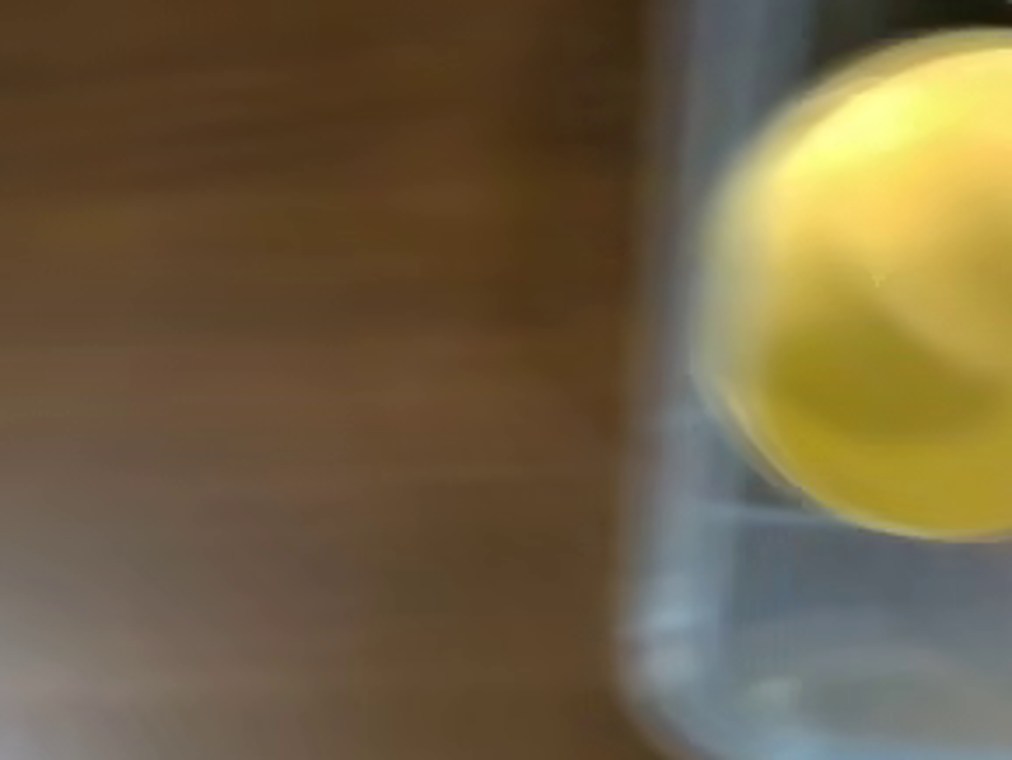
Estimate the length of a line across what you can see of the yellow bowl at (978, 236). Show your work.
Physical size ≈ 13.0 cm
Edge pixels: (978, 33), (978, 537)
Size in the image = 537 - 33 = 504 px
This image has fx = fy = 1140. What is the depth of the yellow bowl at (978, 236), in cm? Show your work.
Depth = focal length × physical size / size in the image = 1140 × 13.0 / 504 = 29.4 cm
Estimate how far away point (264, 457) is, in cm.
37.3
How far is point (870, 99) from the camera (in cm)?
28.8
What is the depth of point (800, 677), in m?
0.364
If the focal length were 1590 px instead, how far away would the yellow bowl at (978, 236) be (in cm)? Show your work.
Depth = focal length × physical size / size in the image = 1590 × 13.0 / 504 = 41.0 cm
